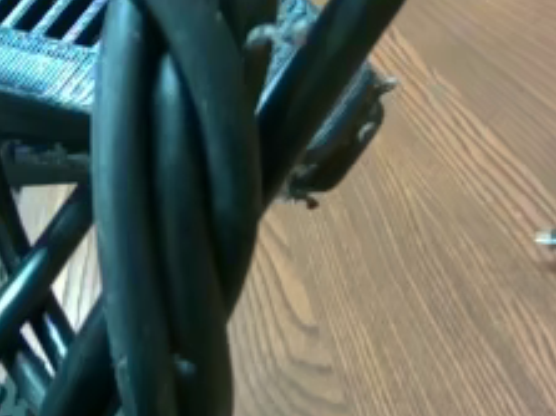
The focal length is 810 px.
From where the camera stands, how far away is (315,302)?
553 millimetres

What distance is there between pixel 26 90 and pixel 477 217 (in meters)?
0.483

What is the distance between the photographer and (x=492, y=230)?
54.7 centimetres

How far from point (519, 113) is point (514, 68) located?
67 millimetres

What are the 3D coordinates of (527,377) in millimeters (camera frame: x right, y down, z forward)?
(121, 86, 448)

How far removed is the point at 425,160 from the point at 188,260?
1.884 feet

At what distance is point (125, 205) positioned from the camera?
0.068m

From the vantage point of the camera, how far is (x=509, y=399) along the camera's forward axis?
1.449 feet

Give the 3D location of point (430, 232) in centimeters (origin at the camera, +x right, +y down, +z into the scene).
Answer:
(9.4, 1.6, 56.7)

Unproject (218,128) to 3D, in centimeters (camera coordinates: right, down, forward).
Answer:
(-0.5, -0.7, 6.7)

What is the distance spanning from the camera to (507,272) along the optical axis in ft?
1.681

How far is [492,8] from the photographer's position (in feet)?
2.560

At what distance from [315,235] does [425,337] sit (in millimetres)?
142

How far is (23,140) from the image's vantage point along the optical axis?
0.115 metres

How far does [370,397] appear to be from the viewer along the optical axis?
47.4 cm

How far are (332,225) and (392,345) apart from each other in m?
0.135

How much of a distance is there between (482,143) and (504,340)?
191 mm

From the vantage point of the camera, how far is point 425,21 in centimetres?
81.0
